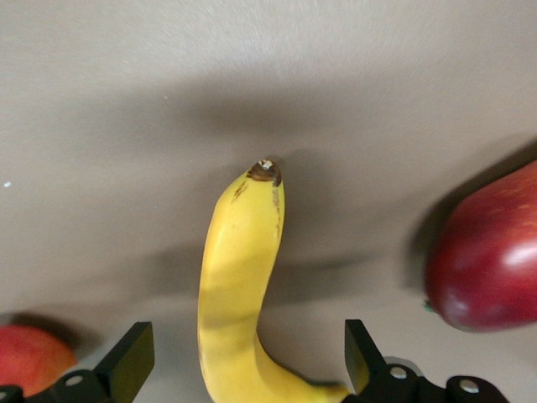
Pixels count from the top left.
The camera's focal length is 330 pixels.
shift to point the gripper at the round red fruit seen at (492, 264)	Right: 0.107 m / up: 0.038 m.
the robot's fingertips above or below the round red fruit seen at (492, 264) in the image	Below.
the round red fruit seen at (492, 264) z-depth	0.141 m.
